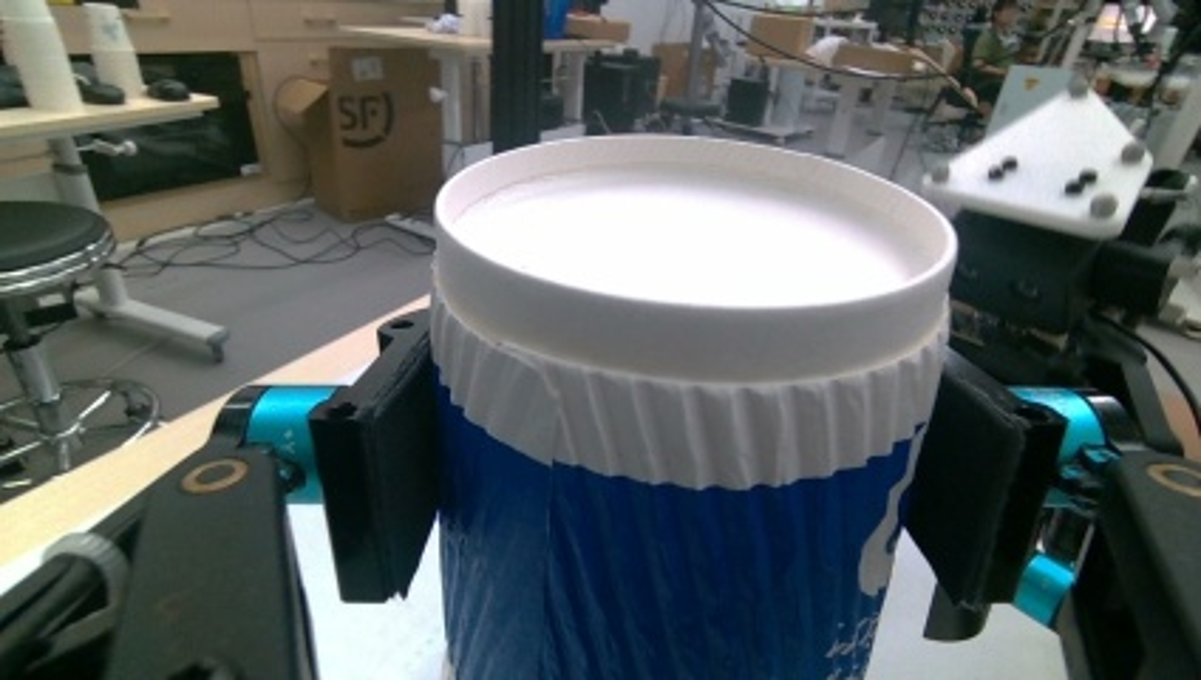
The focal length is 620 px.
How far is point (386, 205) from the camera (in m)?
2.568
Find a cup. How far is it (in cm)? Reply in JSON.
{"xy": [689, 318], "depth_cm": 5.7}
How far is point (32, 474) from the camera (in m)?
1.150
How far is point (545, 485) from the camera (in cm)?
6.5
